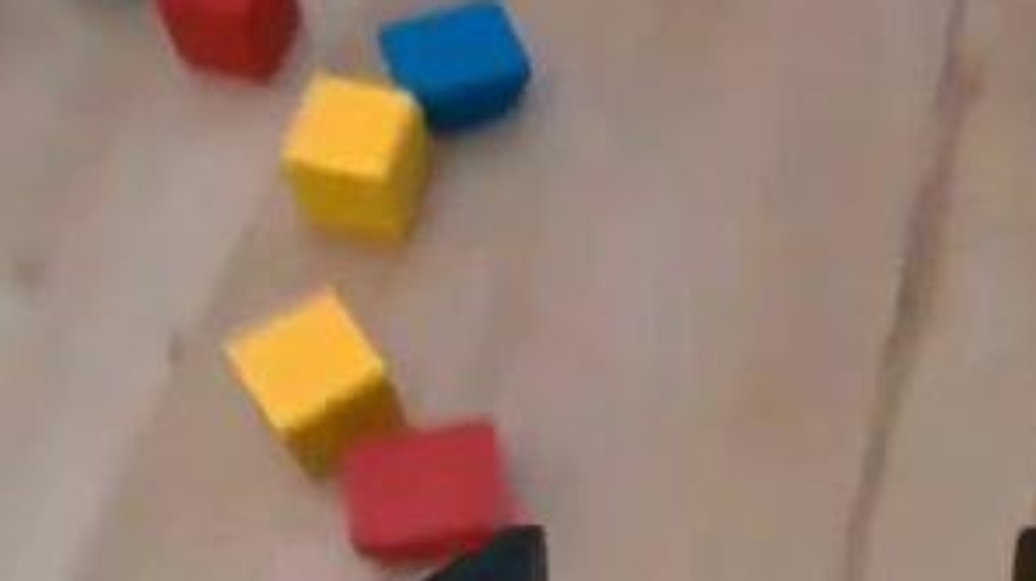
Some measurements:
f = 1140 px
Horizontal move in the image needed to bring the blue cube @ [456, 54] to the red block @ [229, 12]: left.
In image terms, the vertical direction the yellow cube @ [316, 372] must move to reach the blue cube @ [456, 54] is up.
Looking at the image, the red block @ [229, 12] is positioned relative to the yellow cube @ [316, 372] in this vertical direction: up.
